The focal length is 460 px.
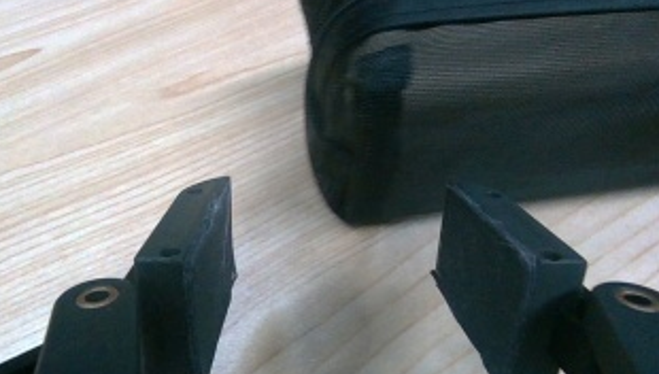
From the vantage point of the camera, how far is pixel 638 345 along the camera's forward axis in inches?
2.40

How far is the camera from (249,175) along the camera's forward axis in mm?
154

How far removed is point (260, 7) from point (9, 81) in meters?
0.108

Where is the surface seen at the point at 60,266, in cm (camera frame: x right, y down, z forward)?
(-8.2, 2.4, 13.3)

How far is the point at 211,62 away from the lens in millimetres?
184

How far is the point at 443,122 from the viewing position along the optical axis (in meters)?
0.107

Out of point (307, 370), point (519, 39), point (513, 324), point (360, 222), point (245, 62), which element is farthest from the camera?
point (245, 62)

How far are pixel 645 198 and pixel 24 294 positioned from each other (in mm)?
192

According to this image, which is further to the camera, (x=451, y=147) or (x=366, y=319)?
(x=366, y=319)

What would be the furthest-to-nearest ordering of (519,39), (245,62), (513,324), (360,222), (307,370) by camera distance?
(245,62) → (360,222) → (307,370) → (519,39) → (513,324)

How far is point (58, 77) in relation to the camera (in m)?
0.177

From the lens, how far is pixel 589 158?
0.425ft

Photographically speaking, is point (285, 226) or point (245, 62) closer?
point (285, 226)

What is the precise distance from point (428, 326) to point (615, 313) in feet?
0.212

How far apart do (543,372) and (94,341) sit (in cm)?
7.0

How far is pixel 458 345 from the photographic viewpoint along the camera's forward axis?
12.4 cm

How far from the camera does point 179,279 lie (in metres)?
0.067

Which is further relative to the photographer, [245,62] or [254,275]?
[245,62]

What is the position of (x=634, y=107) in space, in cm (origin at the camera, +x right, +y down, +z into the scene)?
(7.1, -1.9, 11.3)

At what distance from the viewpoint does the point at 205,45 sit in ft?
0.622

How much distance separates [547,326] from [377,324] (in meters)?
0.058

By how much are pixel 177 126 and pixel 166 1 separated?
3.05 inches

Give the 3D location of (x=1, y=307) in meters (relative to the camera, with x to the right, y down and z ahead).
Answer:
(-0.095, 0.035, 0.125)
